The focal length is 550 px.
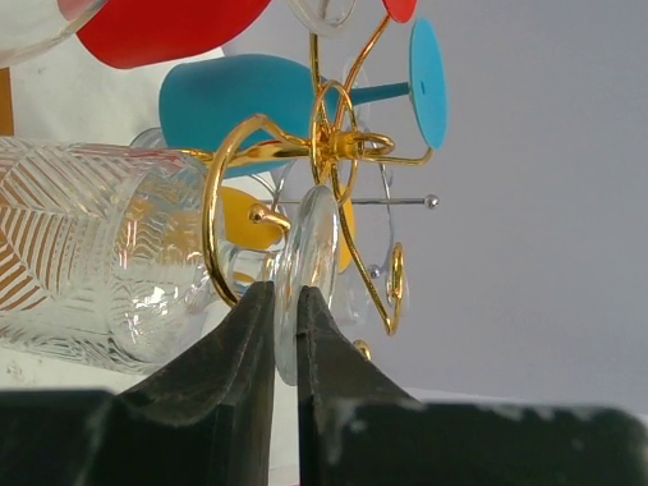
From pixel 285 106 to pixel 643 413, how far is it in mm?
967

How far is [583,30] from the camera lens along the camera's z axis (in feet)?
1.95

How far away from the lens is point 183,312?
150 millimetres

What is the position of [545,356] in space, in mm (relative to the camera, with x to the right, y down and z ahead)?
(384, 196, 975)

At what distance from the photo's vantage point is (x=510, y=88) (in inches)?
26.12

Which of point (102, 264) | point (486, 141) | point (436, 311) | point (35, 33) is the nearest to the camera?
point (102, 264)

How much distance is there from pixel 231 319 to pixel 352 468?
84mm

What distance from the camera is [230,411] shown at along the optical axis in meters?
0.07

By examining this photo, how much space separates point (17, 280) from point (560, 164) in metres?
0.69

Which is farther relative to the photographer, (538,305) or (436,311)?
(436,311)

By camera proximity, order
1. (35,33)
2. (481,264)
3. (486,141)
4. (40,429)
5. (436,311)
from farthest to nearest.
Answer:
(436,311) > (481,264) > (486,141) > (35,33) > (40,429)

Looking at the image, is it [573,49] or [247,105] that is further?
[573,49]

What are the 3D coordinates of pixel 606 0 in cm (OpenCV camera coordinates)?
(29.0, -24.9, 56.7)

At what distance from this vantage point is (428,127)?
1.039ft

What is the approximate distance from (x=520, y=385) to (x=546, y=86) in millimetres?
618

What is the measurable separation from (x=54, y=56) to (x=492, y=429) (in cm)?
54.7

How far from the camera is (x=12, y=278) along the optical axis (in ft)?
0.47

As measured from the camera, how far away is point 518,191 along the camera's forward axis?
0.76 m

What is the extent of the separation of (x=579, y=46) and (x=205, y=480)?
0.67m

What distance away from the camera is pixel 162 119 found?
36.2 centimetres

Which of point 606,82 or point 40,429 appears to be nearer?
point 40,429

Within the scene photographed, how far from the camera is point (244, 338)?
10.1 centimetres

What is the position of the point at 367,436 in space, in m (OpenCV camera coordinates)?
(0.002, 0.011, 0.032)
